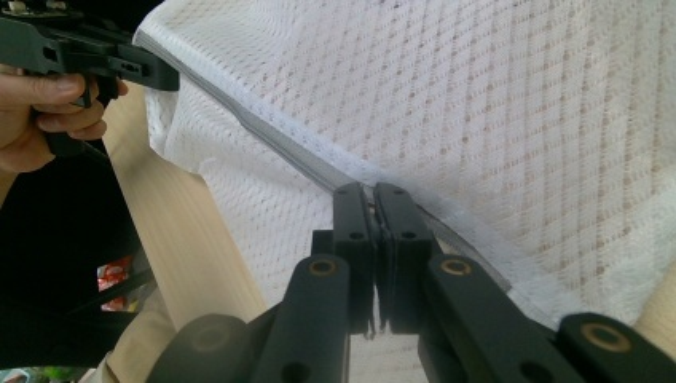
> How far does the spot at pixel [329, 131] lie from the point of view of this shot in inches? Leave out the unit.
6.0
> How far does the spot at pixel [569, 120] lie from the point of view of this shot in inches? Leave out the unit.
4.4
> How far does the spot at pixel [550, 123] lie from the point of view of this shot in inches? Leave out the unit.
4.5
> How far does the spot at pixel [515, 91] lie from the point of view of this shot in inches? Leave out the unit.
4.8
